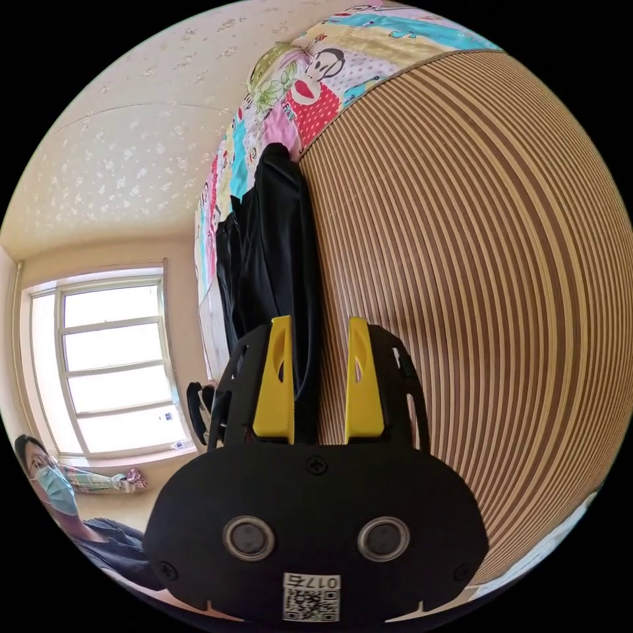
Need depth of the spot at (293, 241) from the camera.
The depth is 22.0 centimetres.

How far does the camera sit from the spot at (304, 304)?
22.8 centimetres, roughly.

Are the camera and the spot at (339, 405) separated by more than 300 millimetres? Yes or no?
no

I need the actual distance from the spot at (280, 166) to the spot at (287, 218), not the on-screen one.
roughly 10.1 centimetres

